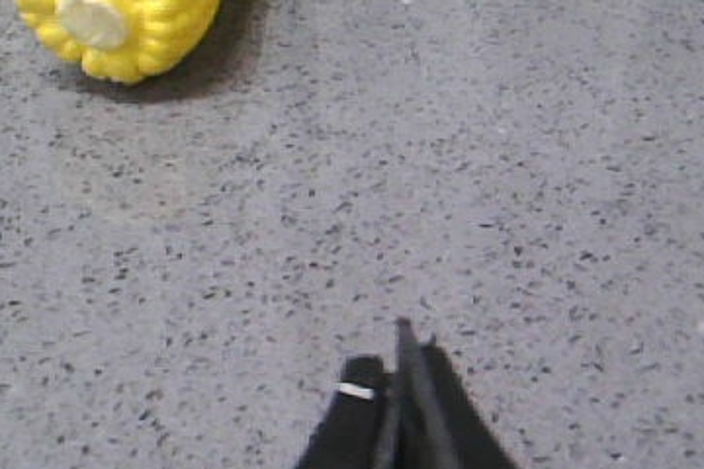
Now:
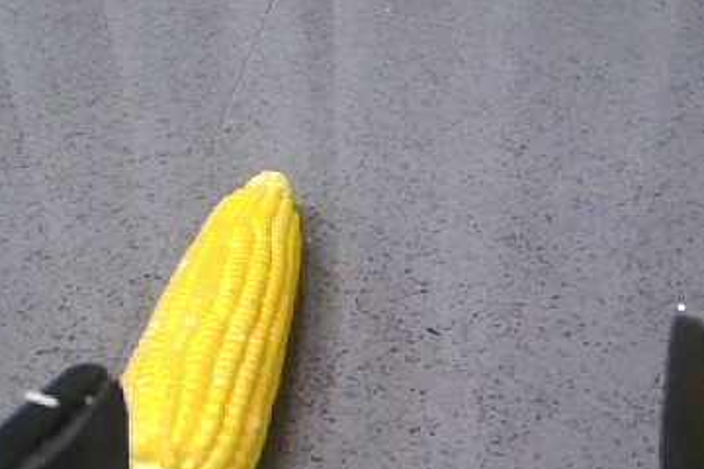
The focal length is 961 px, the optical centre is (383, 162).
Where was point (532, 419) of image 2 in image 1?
[534, 19]
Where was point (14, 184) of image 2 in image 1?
out of view
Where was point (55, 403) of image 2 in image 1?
on the gripper
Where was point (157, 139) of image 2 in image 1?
out of view
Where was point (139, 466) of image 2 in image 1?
out of view
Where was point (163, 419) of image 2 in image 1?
out of view
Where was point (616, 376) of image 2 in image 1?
out of view
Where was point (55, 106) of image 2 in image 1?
out of view
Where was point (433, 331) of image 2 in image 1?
out of view
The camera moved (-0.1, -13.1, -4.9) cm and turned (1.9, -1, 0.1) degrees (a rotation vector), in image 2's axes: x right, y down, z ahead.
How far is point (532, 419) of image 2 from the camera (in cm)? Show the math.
Match in image 1: (534, 19)
Lens distortion: small
With the camera's turn undone = (534, 19) rotated by (-1.9, 1, -0.1) degrees = (550, 51)
Shift in y = 51 - 419 = -368 px
Pixels from centre = 51 - 162 = -111 px
Depth = (focal length * move down - pixels from centre * move ahead) / shift = (961 * (-13.1) - (-111) * (-4.9)) / (-368) = (-12589.1 - 543.9) / (-368) = -13133 / (-368) = 35.7 cm
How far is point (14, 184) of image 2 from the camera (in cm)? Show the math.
Match in image 1: out of view, so can't triangulate
Depth by eye: about 48.1 cm
